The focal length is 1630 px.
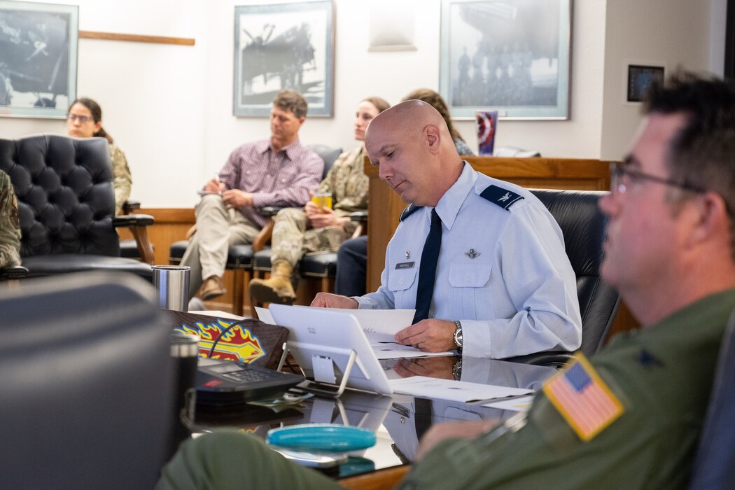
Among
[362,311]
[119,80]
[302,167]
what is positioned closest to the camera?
[362,311]

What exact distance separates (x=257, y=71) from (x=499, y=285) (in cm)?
884

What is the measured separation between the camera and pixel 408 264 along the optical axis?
14.3ft

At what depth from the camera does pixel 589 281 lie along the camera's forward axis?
162 inches

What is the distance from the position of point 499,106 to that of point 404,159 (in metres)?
6.48

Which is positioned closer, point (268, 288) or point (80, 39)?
point (268, 288)

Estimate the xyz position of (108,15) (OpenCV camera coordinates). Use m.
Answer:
(-2.00, -1.77, 12.61)

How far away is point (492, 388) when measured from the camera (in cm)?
289

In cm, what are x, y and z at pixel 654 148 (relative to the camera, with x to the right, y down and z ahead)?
(28, -9, 159)

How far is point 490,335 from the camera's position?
366 cm

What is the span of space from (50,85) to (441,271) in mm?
8678

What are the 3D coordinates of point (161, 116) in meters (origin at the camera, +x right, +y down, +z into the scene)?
(-1.64, -1.02, 13.04)

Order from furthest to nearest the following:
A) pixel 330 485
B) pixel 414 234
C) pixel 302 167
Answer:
pixel 302 167 > pixel 414 234 > pixel 330 485

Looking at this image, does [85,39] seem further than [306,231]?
Yes

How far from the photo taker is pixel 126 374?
951mm

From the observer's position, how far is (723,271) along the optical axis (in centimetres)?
150

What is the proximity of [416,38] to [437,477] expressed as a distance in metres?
9.91

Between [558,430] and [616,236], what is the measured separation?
1.02ft

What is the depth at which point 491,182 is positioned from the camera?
14.0ft

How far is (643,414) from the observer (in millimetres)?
1345

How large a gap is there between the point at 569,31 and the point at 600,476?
29.6 ft

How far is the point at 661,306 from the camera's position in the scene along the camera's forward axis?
1.57 metres
